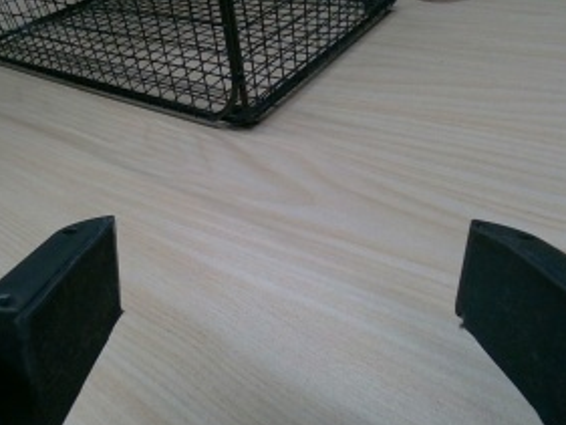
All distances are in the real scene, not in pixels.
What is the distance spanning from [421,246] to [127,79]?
239 mm

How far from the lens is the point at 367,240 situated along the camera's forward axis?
0.18 m

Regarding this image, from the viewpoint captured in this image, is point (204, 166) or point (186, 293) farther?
point (204, 166)

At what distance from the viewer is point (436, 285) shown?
158 mm

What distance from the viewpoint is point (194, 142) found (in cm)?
24.0

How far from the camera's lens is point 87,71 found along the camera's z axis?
1.066ft

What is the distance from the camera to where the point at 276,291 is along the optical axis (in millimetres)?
162

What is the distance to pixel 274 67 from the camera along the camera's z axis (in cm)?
29.6

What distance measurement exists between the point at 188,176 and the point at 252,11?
9.20 inches

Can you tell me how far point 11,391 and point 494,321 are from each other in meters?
0.09

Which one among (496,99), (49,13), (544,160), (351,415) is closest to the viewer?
(351,415)

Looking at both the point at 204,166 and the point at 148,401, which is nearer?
the point at 148,401

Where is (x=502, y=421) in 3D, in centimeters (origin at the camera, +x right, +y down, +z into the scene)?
(5.9, 5.6, 12.3)

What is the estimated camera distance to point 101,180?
0.22 metres

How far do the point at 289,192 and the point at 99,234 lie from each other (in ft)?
0.41

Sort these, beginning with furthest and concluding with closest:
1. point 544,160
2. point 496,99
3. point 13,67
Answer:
point 13,67
point 496,99
point 544,160

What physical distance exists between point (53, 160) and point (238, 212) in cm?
12.5

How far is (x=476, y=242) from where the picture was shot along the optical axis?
94 mm

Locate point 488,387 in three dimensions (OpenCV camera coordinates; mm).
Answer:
(58, 50, 130)

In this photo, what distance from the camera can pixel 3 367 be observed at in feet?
0.19

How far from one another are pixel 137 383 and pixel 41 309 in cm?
8.8

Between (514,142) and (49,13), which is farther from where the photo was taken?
(49,13)

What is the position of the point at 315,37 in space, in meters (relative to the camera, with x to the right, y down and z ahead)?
(0.023, -0.130, 0.326)
